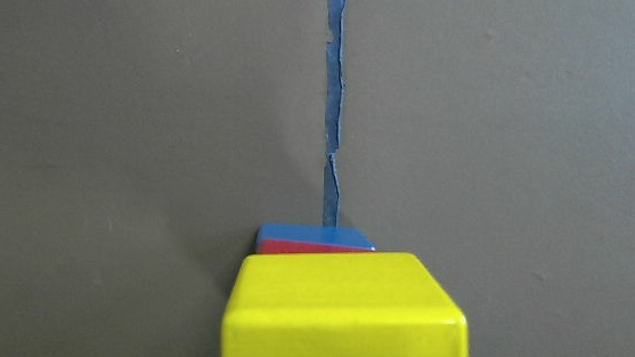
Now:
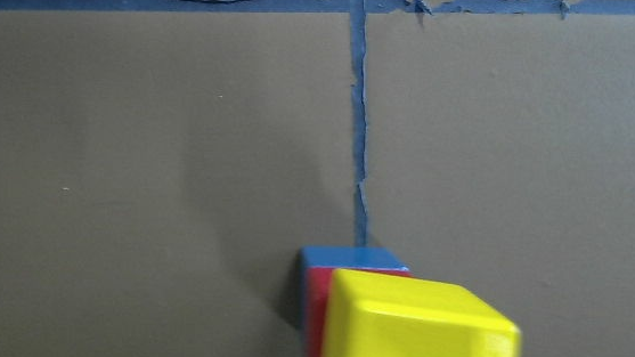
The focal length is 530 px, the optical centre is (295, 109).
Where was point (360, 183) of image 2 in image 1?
[333, 154]
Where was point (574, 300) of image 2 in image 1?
[573, 295]
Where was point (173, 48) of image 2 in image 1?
out of view
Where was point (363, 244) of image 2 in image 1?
[332, 224]
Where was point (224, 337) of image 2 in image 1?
[171, 322]
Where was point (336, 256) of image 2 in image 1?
[299, 235]
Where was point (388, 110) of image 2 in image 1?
[367, 72]
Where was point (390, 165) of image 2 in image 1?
[368, 135]
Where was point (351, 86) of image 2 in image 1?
[327, 43]
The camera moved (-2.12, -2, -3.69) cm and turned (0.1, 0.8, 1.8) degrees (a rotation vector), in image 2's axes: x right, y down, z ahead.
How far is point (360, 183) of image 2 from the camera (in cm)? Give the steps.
Same point in image 1: (333, 154)
Lens distortion: small
Without the rotation = (333, 154) rotated by (-0.1, -0.8, -1.8) degrees = (327, 154)
Disparity in x = 327 - 360 = -33 px
Pixels from centre = 327 - 295 = 32 px
Depth = (focal length * move right - pixels from centre * move ahead) / disparity = (530 * (-2.12) - 32 * (-3.69)) / (-33) = (-1123.6 - (-118.08)) / (-33) = -1005.52 / (-33) = 30.5 cm
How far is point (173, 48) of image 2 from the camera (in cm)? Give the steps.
Same point in image 1: out of view, so can't triangulate
Depth by eye ~ 30.7 cm
